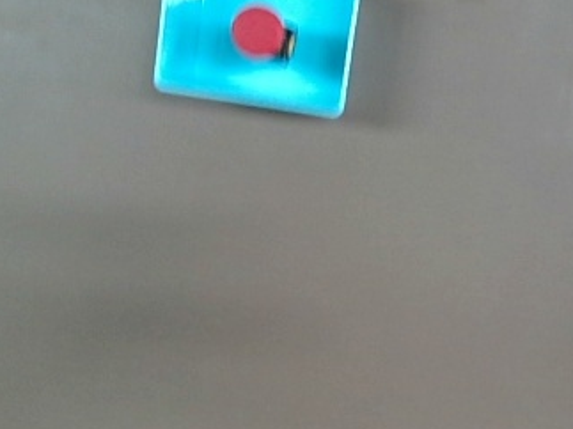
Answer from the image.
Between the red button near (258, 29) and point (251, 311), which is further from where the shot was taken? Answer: Point (251, 311).
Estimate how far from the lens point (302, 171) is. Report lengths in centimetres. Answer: Approximately 59.6 centimetres.
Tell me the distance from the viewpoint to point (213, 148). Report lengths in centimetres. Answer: Approximately 60.5 centimetres.
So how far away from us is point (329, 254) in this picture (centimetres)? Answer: Approximately 60.2 centimetres.
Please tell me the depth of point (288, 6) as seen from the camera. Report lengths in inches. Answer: Approximately 22.7 inches.
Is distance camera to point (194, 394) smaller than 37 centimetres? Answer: No.
